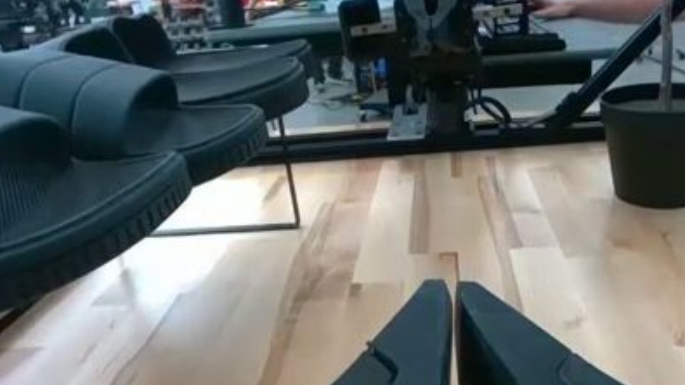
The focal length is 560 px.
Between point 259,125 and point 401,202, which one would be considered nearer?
point 259,125

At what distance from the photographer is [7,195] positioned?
0.620ft

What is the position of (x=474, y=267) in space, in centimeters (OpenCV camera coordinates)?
(11.5, 6.6, 47.9)

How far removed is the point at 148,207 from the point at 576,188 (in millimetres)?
526

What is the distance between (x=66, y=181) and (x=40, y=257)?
41mm

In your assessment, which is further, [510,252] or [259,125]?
[510,252]

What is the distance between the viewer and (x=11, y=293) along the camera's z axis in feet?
0.577

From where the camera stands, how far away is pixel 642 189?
1.773ft

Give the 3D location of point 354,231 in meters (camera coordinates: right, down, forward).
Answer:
(0.014, 0.040, 0.569)

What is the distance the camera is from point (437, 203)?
2.001 feet

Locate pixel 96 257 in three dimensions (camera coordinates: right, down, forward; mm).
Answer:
(-77, 21, 184)

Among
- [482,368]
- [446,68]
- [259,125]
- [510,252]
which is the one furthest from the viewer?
[446,68]

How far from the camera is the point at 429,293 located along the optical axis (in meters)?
0.097

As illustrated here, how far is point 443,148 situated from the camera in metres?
0.770

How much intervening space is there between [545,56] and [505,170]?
0.450m

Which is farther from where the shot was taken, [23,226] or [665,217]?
[665,217]

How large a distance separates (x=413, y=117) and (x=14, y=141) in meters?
0.668

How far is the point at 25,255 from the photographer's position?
0.573ft

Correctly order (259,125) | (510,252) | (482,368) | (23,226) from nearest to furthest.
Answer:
(482,368)
(23,226)
(259,125)
(510,252)

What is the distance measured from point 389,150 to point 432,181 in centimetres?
12.5

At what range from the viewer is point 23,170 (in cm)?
20.3

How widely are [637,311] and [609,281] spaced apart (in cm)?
4.4

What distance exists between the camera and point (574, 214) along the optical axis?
0.549 meters
